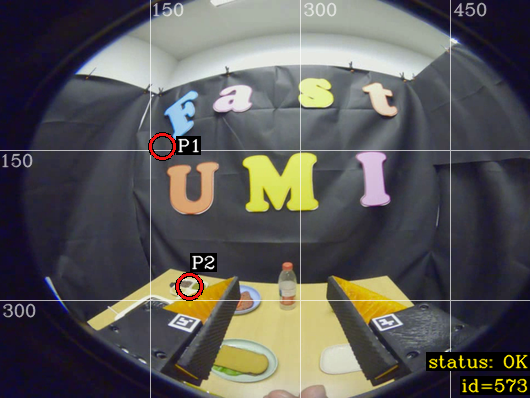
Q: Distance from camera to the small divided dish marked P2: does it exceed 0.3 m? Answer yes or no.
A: yes
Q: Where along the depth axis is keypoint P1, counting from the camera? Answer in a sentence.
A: I'd estimate 0.932 m.
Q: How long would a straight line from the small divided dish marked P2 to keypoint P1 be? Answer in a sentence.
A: That's roughly 0.913 m.
